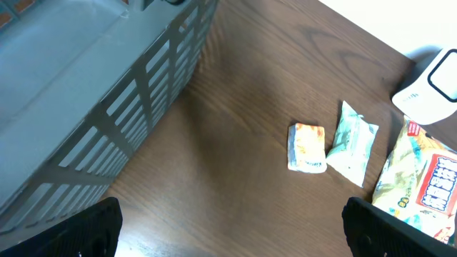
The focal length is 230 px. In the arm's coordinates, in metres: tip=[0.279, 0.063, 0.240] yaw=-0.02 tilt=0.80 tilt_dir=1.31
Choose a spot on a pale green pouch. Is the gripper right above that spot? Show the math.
Pale green pouch: pixel (348, 156)
Where the gripper would land: (186, 206)
Gap right in the image ≈ 0.243 m
Gap up in the image ≈ 0.076 m
Image right, in the arm's axes = (cos(yaw), sin(yaw)) = (cos(-0.02), sin(-0.02)) = (1.000, -0.020)
Image up, in the arm's axes = (-sin(yaw), cos(yaw)) = (0.020, 1.000)
Move = gap right · image right + gap up · image up = 0.243 · (1.000, -0.020) + 0.076 · (0.020, 1.000) = (0.245, 0.071) m
Goal = tip + move = (0.279, 0.063) + (0.245, 0.071) = (0.524, 0.134) m
Length of the move = √(0.245² + 0.071²) = 0.255 m
Lined up (within 0.02 m)? 0.255 ≥ 0.02, so no
